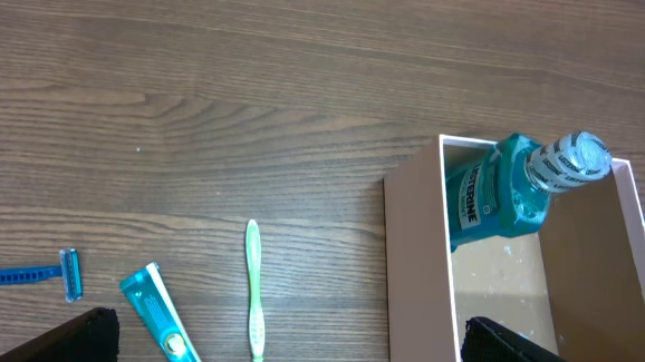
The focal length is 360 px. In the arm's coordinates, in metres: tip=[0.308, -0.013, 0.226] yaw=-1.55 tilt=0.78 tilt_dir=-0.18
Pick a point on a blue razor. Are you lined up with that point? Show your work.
Blue razor: at (21, 274)
Going straight down, the gripper lands at: (234, 318)
Error right in the picture ≈ -0.174 m
Error up in the picture ≈ 0.033 m
Picture right, in the arm's axes = (cos(yaw), sin(yaw)) = (cos(-1.55), sin(-1.55)) = (0.021, -1.000)
Picture up, in the arm's axes = (-sin(yaw), cos(yaw)) = (1.000, 0.021)
Move = error right × picture right + error up × picture up = -0.174 × (0.021, -1.000) + 0.033 × (1.000, 0.021) = (0.029, 0.175) m
Goal = tip + move = (0.308, -0.013) + (0.029, 0.175) = (0.337, 0.162) m
Length of the move = √(0.029² + 0.175²) = 0.177 m
Lined up (within 0.02 m)? 0.177 ≥ 0.02, so no
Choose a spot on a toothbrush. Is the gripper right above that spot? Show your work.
Toothbrush: at (257, 326)
Going straight down, the gripper lands at: (234, 318)
Error right in the picture ≈ 0.019 m
Error up in the picture ≈ -0.006 m
Picture right, in the arm's axes = (cos(yaw), sin(yaw)) = (cos(-1.55), sin(-1.55)) = (0.021, -1.000)
Picture up, in the arm's axes = (-sin(yaw), cos(yaw)) = (1.000, 0.021)
Move = error right × picture right + error up × picture up = 0.019 × (0.021, -1.000) + (-0.006) × (1.000, 0.021) = (-0.006, -0.019) m
Goal = tip + move = (0.308, -0.013) + (-0.006, -0.019) = (0.302, -0.032) m
Length of the move = √((-0.006)² + (-0.019)²) = 0.01992 m
Lined up (within 0.02 m)? 0.01992 < 0.02, so yes
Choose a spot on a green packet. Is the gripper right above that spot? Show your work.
Green packet: at (143, 287)
Going straight down, the gripper lands at: (234, 318)
Error right in the picture ≈ -0.078 m
Error up in the picture ≈ 0.024 m
Picture right, in the arm's axes = (cos(yaw), sin(yaw)) = (cos(-1.55), sin(-1.55)) = (0.021, -1.000)
Picture up, in the arm's axes = (-sin(yaw), cos(yaw)) = (1.000, 0.021)
Move = error right × picture right + error up × picture up = -0.078 × (0.021, -1.000) + 0.024 × (1.000, 0.021) = (0.022, 0.079) m
Goal = tip + move = (0.308, -0.013) + (0.022, 0.079) = (0.330, 0.066) m
Length of the move = √(0.022² + 0.079²) = 0.082 m
Lined up (within 0.02 m)? 0.082 ≥ 0.02, so no
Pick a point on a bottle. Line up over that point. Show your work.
Bottle: at (500, 189)
Going straight down, the gripper lands at: (234, 318)
Error right in the picture ≈ 0.175 m
Error up in the picture ≈ 0.088 m
Picture right, in the arm's axes = (cos(yaw), sin(yaw)) = (cos(-1.55), sin(-1.55)) = (0.021, -1.000)
Picture up, in the arm's axes = (-sin(yaw), cos(yaw)) = (1.000, 0.021)
Move = error right × picture right + error up × picture up = 0.175 × (0.021, -1.000) + 0.088 × (1.000, 0.021) = (0.092, -0.173) m
Goal = tip + move = (0.308, -0.013) + (0.092, -0.173) = (0.400, -0.186) m
Length of the move = √(0.092² + (-0.173)²) = 0.196 m
Lined up already (within 0.02 m)? 0.196 ≥ 0.02, so no
